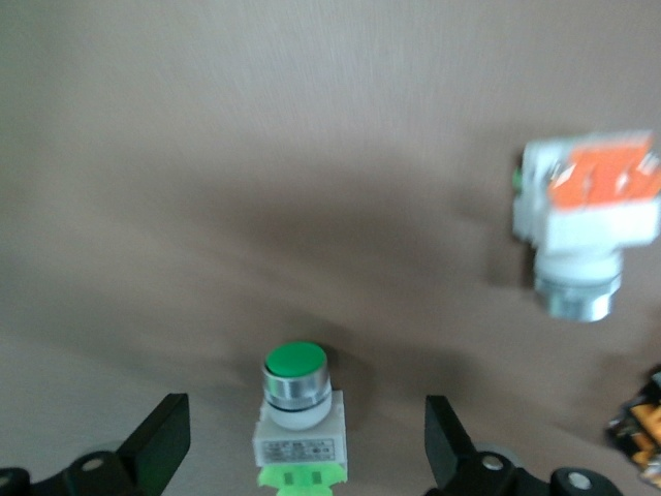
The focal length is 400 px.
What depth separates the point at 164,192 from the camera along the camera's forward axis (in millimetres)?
157

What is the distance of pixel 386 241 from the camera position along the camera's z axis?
16.2 cm

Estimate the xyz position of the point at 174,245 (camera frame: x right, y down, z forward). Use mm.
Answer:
(-66, -3, 164)

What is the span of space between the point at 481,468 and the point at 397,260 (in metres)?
0.082

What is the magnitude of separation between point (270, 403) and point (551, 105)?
0.519 ft

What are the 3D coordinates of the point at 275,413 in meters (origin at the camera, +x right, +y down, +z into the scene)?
(-0.024, 0.066, 0.164)

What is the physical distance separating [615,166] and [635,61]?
0.045 m

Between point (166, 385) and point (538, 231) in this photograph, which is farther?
point (166, 385)

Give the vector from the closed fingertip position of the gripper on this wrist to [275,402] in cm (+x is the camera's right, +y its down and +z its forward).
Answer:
(-1.3, -0.1, -0.2)

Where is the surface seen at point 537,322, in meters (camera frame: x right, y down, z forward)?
(0.089, 0.031, 0.173)

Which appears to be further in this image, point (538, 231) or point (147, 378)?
point (147, 378)

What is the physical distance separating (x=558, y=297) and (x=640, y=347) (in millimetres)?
72

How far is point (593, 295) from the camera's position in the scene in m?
0.139

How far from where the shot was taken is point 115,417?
0.192 m

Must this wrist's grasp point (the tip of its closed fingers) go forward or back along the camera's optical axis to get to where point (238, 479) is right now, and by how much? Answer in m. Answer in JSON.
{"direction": "forward", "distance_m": 0.039}

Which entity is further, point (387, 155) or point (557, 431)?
point (557, 431)

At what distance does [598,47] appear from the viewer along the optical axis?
13.9cm

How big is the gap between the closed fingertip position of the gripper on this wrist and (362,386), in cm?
3.1

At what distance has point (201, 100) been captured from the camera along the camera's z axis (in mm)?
146

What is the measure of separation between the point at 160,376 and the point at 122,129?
10.9 centimetres

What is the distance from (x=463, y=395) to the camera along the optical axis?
185mm

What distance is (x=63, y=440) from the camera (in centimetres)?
19.7

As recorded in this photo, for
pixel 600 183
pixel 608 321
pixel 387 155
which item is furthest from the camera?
pixel 608 321

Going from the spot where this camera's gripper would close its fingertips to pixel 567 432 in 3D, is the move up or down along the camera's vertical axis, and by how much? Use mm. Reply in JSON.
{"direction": "down", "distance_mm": 25}

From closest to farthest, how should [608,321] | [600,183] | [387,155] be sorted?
1. [600,183]
2. [387,155]
3. [608,321]

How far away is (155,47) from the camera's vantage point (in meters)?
0.141

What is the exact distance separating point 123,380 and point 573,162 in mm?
205
